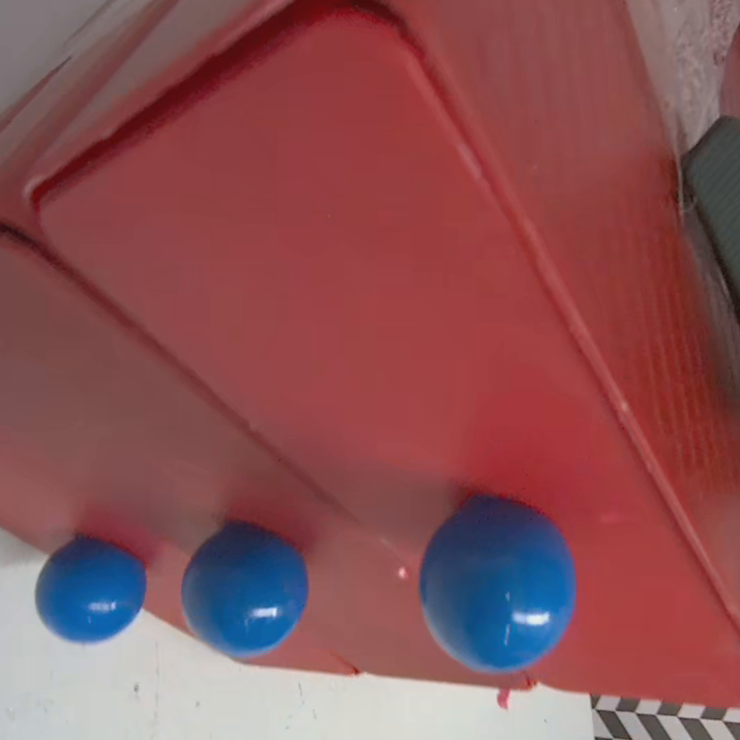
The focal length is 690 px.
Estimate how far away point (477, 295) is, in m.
0.094
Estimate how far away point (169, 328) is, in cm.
11.2
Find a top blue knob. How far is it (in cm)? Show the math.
Position in the image: (498, 583)
Opposite edges: (458, 660), (538, 512)
Size in pixels = sqrt((538 - 458)^2 + (660 - 512)^2) = 168 px
Actual size: about 3.0 cm
Depth = focal length * actual size / size in pixels = 690 * 3.0 / 168 = 12.3 cm
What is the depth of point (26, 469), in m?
0.185
